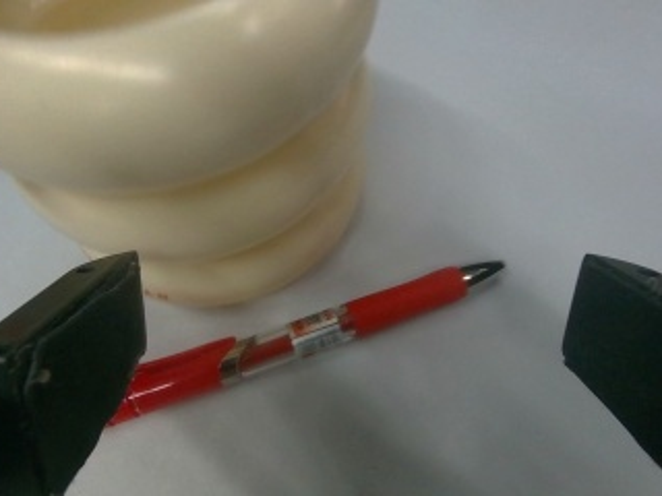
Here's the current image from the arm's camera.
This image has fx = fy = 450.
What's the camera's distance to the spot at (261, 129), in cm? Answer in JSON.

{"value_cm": 8.2}

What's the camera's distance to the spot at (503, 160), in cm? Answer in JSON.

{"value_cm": 17.6}

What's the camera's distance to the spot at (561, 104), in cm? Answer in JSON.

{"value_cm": 18.8}

